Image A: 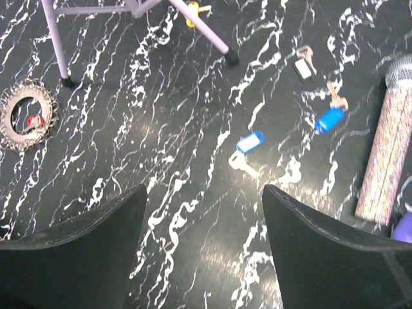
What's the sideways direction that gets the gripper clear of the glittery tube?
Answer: left
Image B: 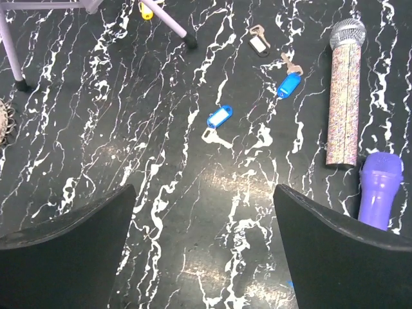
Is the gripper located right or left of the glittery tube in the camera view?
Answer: left
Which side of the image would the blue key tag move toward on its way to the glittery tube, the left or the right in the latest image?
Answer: right
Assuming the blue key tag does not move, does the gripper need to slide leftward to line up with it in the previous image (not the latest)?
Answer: no
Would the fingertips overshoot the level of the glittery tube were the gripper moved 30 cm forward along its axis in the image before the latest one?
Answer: yes
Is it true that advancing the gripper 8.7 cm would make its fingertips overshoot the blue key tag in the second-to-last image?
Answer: no
